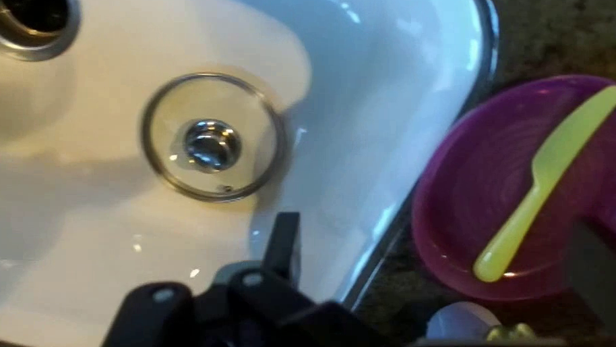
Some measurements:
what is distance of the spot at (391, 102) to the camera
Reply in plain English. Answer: It's about 0.436 metres away.
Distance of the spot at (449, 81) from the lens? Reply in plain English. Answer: Close to 0.358 metres.
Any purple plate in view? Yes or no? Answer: yes
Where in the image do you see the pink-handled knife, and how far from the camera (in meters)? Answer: I can't find the pink-handled knife in this picture.
